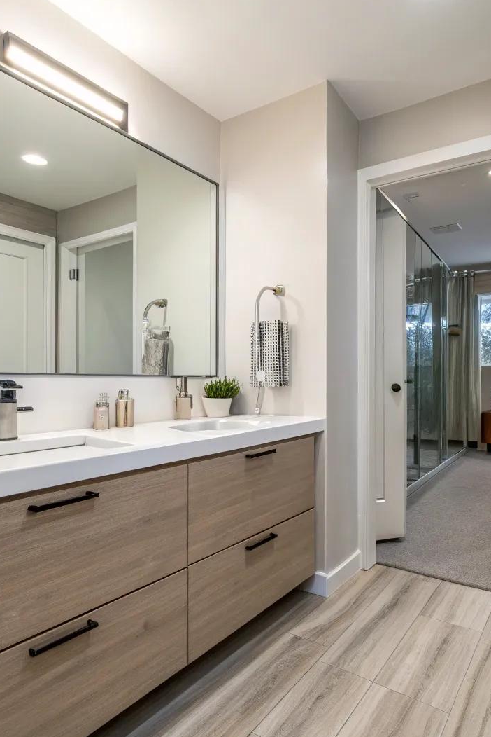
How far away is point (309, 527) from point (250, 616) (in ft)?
1.72

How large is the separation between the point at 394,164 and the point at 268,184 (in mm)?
649

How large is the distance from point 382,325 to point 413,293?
126 cm

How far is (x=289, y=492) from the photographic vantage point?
1919 millimetres

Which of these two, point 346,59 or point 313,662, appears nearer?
point 313,662

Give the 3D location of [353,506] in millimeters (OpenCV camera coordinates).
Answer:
(561, 723, 2431)

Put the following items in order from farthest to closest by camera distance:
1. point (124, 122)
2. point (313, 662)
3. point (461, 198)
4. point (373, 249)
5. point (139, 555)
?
1. point (461, 198)
2. point (373, 249)
3. point (124, 122)
4. point (313, 662)
5. point (139, 555)

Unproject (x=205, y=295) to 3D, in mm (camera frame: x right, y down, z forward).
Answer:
(-209, -373, 2508)

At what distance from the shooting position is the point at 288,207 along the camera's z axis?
7.64ft

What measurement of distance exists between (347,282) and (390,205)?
921 mm

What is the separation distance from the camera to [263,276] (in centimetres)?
241

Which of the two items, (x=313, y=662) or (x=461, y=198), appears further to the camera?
(x=461, y=198)

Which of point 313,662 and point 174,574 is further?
point 313,662

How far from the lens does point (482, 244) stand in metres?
5.40

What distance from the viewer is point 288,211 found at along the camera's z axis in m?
2.33

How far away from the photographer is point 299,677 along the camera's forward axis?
1547mm

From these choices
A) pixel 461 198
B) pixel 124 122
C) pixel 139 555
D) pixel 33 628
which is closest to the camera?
pixel 33 628

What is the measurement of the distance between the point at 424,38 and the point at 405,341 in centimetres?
155

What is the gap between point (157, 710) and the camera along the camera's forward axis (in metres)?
1.38

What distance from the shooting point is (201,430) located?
2.05m

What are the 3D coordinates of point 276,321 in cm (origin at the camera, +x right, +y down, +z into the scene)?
(14, -21, 223)

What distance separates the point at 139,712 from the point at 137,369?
1.27m

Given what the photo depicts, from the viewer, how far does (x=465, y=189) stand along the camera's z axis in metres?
3.81
